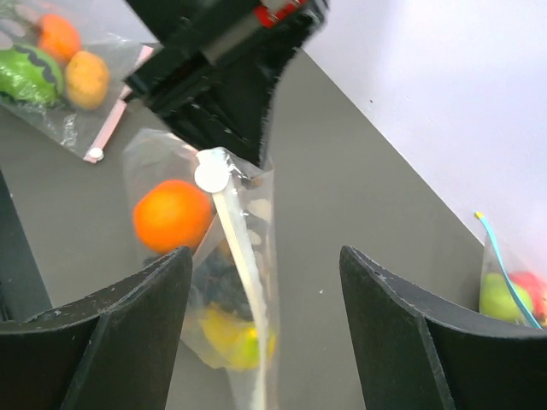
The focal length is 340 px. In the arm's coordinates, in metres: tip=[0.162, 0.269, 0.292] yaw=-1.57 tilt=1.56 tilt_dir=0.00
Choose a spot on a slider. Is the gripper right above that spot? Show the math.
Slider: at (212, 177)
Spot straight below the gripper: (175, 384)
Gap right in the image ≈ -0.028 m, ignoring height (the point only appears right of the landing spot because of the viewpoint)
Gap up in the image ≈ 0.046 m
Image right, in the arm's axes = (cos(yaw), sin(yaw)) = (cos(-1.57), sin(-1.57)) = (0.001, -1.000)
Image up, in the arm's axes = (-sin(yaw), cos(yaw)) = (1.000, 0.001)
Move = gap right × image right + gap up × image up = -0.028 × (0.001, -1.000) + 0.046 × (1.000, 0.001) = (0.046, 0.028) m
New position = tip + move = (0.162, 0.269) + (0.046, 0.028) = (0.208, 0.297) m
Length of the move = √(0.046² + 0.028²) = 0.054 m
Lined up (within 0.02 m)? 0.054 ≥ 0.02, so no
